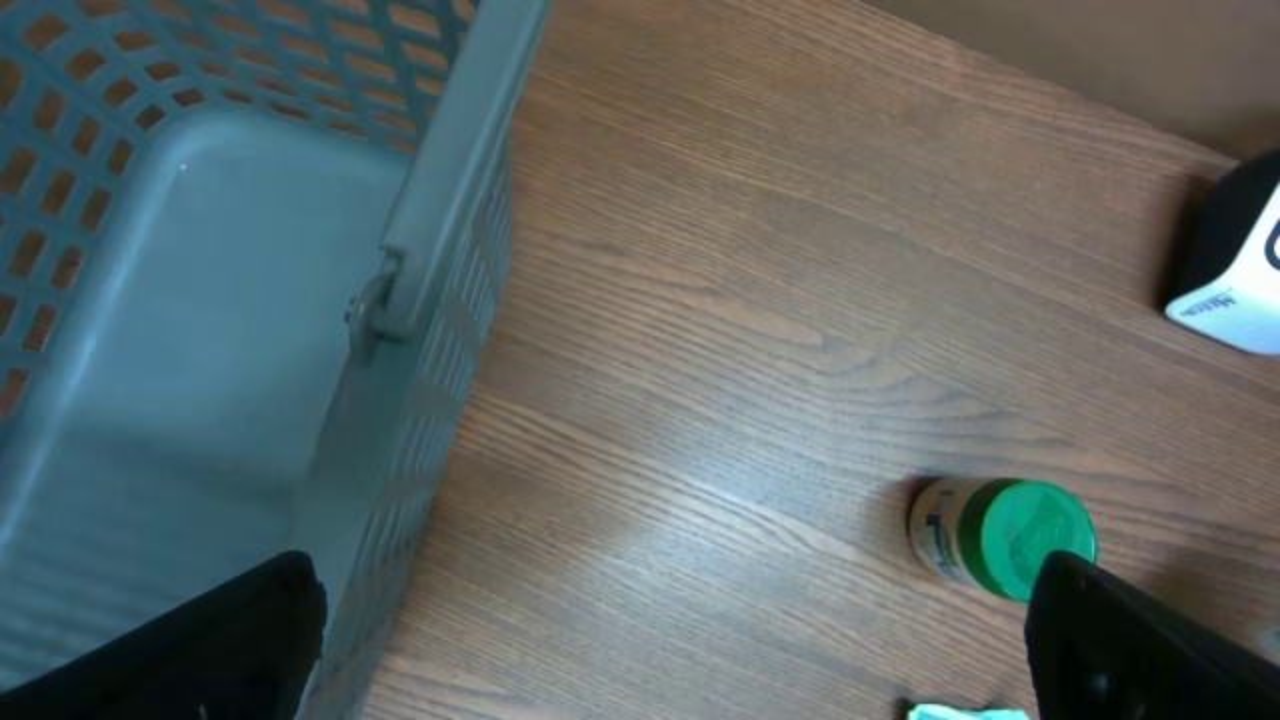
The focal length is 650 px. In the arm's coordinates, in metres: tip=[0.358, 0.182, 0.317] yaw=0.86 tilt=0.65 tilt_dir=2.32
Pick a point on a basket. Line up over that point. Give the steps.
Basket: at (255, 233)
Spot straight below the gripper: (596, 508)
Error right in the image: about -0.223 m
Error up in the image: about 0.171 m
Image right, in the arm's axes = (cos(yaw), sin(yaw)) = (cos(0.86), sin(0.86)) = (0.652, 0.758)
Image up, in the arm's axes = (-sin(yaw), cos(yaw)) = (-0.758, 0.652)
Move = error right * image right + error up * image up = -0.223 * (0.652, 0.758) + 0.171 * (-0.758, 0.652) = (-0.275, -0.058) m
Goal = tip + move = (0.358, 0.182) + (-0.275, -0.058) = (0.083, 0.124) m
Distance to move = sqrt((-0.275)^2 + (-0.058)^2) = 0.281 m
Already lined up (within 0.02 m)? 0.281 >= 0.02, so no
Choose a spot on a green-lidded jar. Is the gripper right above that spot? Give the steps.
Green-lidded jar: at (989, 523)
Spot straight below the gripper: (596, 508)
Error right in the image: about 0.174 m
Error up in the image: about -0.001 m
Image right, in the arm's axes = (cos(yaw), sin(yaw)) = (cos(0.86), sin(0.86)) = (0.652, 0.758)
Image up, in the arm's axes = (-sin(yaw), cos(yaw)) = (-0.758, 0.652)
Move = error right * image right + error up * image up = 0.174 * (0.652, 0.758) + (-0.001) * (-0.758, 0.652) = (0.114, 0.131) m
Goal = tip + move = (0.358, 0.182) + (0.114, 0.131) = (0.472, 0.313) m
Distance to move = sqrt(0.114^2 + 0.131^2) = 0.174 m
Lined up (within 0.02 m)? 0.174 >= 0.02, so no
